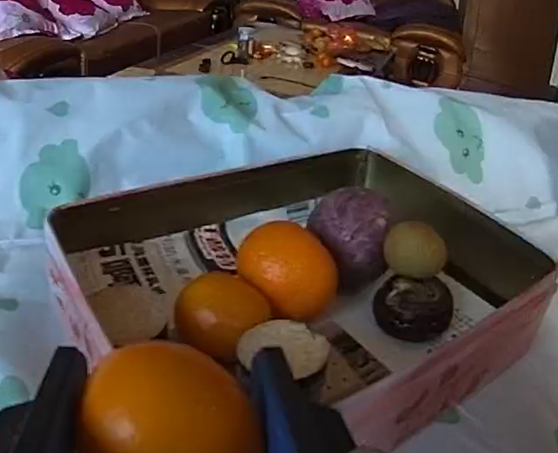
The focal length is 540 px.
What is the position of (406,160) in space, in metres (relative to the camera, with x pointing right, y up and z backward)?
(0.087, 0.044, -0.352)

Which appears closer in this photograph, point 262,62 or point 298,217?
point 298,217

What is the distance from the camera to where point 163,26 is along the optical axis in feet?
9.241

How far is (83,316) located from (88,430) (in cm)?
9.1

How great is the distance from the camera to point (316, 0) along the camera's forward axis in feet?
11.178

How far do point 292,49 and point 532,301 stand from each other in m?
2.028

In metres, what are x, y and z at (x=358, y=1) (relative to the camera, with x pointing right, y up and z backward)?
(0.594, 1.514, -3.382)

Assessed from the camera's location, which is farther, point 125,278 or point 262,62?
point 262,62

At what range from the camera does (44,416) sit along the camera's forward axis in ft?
0.274

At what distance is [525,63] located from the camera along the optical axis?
158.71 inches

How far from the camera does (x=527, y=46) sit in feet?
13.019

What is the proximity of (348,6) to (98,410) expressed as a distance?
11.895 ft

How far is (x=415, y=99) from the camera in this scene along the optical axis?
37.7cm

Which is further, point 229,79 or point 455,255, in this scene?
point 229,79

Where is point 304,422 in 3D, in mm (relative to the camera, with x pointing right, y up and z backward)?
(6, -36, -93)

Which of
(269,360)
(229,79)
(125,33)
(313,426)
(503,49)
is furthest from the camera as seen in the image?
(503,49)

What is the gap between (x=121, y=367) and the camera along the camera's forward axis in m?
0.095

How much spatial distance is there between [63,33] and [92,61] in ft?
0.837

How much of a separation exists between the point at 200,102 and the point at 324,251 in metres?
0.152

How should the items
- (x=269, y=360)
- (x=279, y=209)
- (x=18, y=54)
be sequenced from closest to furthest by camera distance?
1. (x=269, y=360)
2. (x=279, y=209)
3. (x=18, y=54)

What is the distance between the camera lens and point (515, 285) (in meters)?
0.256

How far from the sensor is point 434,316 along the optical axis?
0.769 ft

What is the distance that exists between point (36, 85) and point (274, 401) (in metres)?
0.295
